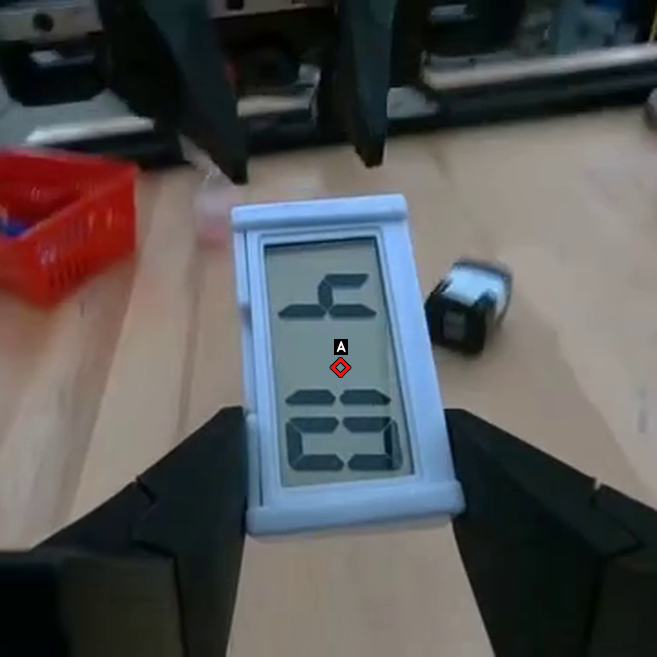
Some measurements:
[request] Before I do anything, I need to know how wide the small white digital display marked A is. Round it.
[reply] 3 centimeters
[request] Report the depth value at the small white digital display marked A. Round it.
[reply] 10 centimeters
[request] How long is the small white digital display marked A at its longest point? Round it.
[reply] 6 centimeters
